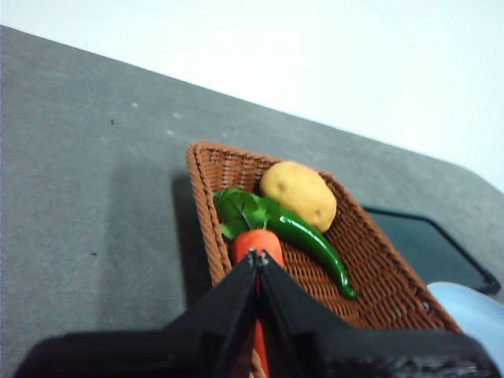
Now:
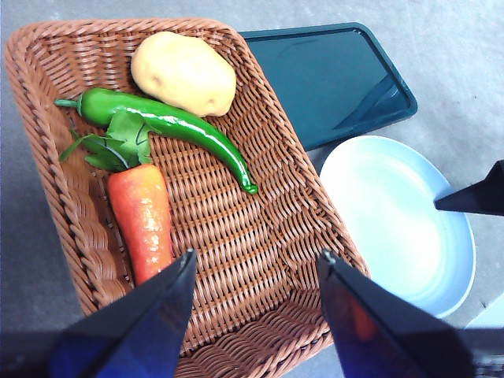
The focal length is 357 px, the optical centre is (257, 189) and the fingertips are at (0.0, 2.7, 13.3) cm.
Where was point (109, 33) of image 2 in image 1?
[249, 158]
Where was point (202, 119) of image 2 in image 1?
[310, 225]
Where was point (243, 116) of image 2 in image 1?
[341, 235]
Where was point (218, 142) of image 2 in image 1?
[321, 244]
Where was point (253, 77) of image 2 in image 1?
[350, 205]
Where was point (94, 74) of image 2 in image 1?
[230, 185]
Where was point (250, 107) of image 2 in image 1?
[348, 227]
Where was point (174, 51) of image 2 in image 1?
[295, 169]
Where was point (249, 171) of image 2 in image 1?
[348, 276]
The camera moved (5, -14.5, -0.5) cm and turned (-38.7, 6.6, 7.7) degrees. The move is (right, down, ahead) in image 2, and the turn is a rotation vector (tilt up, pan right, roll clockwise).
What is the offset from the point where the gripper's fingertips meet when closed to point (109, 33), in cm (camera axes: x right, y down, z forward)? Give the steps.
Match in image 1: (249, 158)
Lens distortion: small
With the camera's turn undone = (249, 158) rotated by (38.7, -6.6, -7.7) degrees = (168, -148)
Parallax in y = -148 - 33 = -181 px
Pixels from centre = -148 - 189 = -337 px
Depth = (focal length * move down - pixels from centre * move ahead) / parallax = (357 * (-14.5) - (-337) * (-0.5)) / (-181) = (-5176.5 - 168.5) / (-181) = -5345 / (-181) = 29.5 cm
Right of the camera = (x - centre x) * depth / focal length = (109 - 257) * 29.5 / 357 = -12.2 cm
Down from the camera = (y - centre y) * depth / focal length = (33 - 189) * 29.5 / 357 = -12.9 cm
From the fingertips = (right, down, depth) - fingertips = (-12.2, -12.9, 29.5) - (0.0, 2.7, 13.3) = (-12.2, -15.6, 16.2) cm
Would the fingertips close on that exact spot? no
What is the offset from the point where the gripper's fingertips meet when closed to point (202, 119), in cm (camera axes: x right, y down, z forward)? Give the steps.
Match in image 1: (310, 225)
Lens distortion: small
With the camera's turn undone = (310, 225) rotated by (38.7, -6.6, -7.7) degrees = (259, -47)
Parallax in y = -47 - 119 = -166 px
Pixels from centre = -47 - 189 = -236 px
Depth = (focal length * move down - pixels from centre * move ahead) / parallax = (357 * (-14.5) - (-236) * (-0.5)) / (-166) = (-5176.5 - 118) / (-166) = -5294.5 / (-166) = 31.9 cm
Right of the camera = (x - centre x) * depth / focal length = (202 - 257) * 31.9 / 357 = -4.9 cm
Down from the camera = (y - centre y) * depth / focal length = (119 - 189) * 31.9 / 357 = -6.3 cm
From the fingertips = (right, down, depth) - fingertips = (-4.9, -6.3, 31.9) - (0.0, 2.7, 13.3) = (-4.9, -9.0, 18.6) cm
Would the fingertips close on that exact spot? no
